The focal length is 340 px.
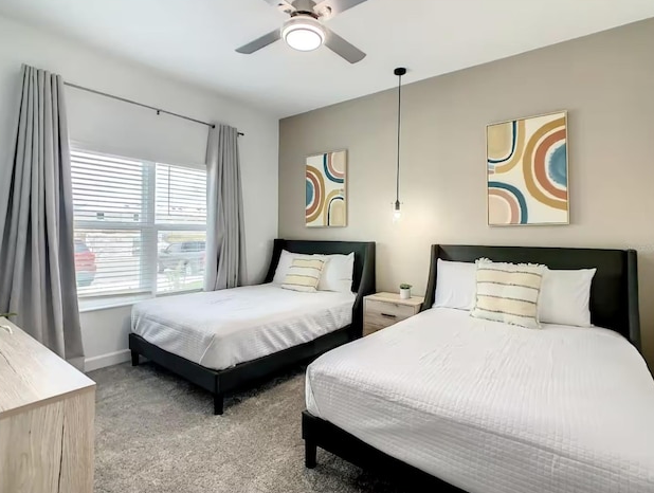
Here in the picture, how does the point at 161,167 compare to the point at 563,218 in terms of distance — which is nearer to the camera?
the point at 563,218

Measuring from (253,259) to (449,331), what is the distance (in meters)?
2.66

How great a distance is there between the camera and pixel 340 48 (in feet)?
6.51

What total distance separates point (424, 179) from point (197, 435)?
2749 millimetres

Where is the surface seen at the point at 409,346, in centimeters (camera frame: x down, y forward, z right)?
(55, 188, 45)

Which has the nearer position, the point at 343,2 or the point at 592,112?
the point at 343,2

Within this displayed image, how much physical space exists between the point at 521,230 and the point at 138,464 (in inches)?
109

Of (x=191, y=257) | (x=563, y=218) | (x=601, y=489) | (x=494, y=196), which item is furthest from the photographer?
(x=191, y=257)

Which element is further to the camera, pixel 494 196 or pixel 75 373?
pixel 494 196

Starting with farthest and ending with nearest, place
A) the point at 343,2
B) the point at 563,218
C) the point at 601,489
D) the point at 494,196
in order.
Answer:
1. the point at 494,196
2. the point at 563,218
3. the point at 343,2
4. the point at 601,489

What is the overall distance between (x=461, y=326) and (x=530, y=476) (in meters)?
1.27

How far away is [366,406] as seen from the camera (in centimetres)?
147

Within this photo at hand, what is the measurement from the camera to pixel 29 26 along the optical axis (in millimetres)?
746

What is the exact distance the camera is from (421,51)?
254 cm

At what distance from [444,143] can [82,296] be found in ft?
10.6

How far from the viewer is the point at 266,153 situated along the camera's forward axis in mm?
4292

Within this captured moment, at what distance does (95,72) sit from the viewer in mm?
1858

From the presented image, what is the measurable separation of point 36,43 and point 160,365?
2.45 meters

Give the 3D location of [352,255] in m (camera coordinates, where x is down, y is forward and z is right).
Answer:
(0.10, 3.62, 0.28)

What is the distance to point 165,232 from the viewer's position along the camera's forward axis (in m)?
3.34

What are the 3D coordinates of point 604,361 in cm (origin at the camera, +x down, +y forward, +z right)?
(54, 160, 130)

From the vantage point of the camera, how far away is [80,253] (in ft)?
8.09

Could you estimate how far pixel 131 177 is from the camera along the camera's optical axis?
3.02 metres
